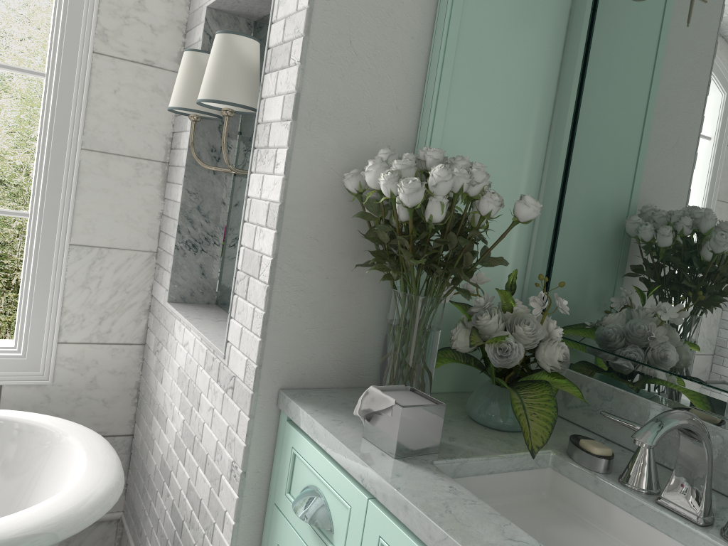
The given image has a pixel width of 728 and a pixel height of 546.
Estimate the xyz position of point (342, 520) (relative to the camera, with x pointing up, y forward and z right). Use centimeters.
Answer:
(-56, 128, -4)

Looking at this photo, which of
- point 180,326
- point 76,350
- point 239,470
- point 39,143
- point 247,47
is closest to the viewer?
point 239,470

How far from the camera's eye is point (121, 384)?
8.44ft

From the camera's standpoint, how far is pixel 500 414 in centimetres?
151

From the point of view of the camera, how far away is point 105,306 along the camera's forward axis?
2.50 metres

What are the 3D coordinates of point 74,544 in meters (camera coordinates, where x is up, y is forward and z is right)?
(-1.21, 2.56, -1.18)

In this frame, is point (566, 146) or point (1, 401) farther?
point (1, 401)

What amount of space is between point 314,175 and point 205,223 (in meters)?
0.95

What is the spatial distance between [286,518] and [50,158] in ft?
5.31

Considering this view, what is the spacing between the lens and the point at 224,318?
2202 millimetres

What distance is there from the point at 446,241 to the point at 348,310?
1.33 ft

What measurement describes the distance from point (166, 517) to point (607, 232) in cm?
166

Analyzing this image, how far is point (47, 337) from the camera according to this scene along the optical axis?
2408mm

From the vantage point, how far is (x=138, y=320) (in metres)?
2.57

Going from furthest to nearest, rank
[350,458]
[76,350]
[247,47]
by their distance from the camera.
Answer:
[76,350] → [247,47] → [350,458]

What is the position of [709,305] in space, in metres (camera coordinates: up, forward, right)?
(-0.13, 1.40, 0.77)

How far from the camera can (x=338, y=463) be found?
1.34m

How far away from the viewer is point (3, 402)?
2367 millimetres

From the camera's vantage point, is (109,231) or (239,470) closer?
(239,470)

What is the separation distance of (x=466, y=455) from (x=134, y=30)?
6.58 ft

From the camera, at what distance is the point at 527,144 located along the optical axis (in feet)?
5.93

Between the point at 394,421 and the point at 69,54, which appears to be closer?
the point at 394,421

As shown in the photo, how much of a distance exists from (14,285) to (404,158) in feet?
22.1
